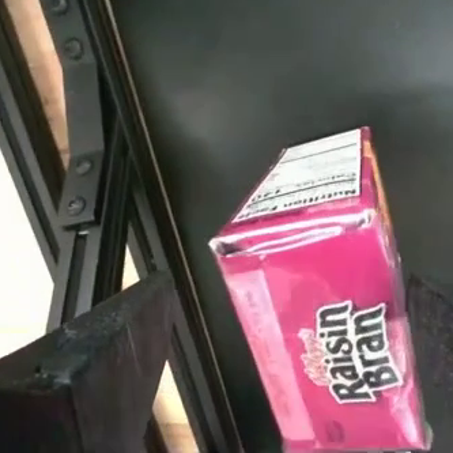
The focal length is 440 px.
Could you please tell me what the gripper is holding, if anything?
The gripper does not appear to be holding anything.
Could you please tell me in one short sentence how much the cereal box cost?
I can't tell the price of the cereal box from this photo.
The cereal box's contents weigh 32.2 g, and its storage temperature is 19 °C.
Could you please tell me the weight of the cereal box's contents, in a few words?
32.2 g
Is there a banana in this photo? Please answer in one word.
No
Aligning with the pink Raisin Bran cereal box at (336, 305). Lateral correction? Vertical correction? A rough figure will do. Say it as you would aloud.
twelve millimetres to the right / five millimetres down
